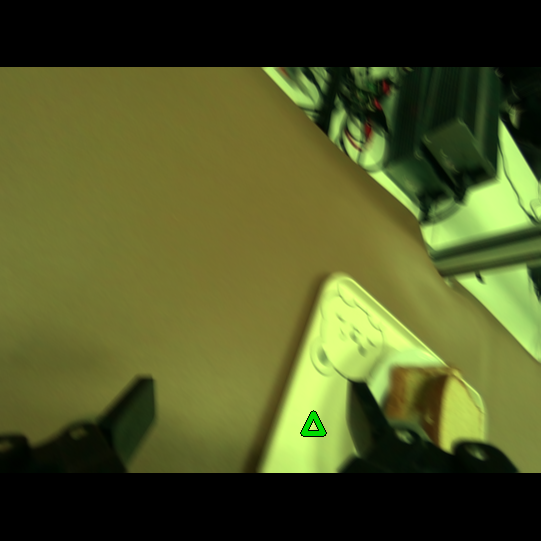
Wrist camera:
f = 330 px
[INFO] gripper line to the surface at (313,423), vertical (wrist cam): 96 mm down
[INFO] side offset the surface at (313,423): 49 mm right
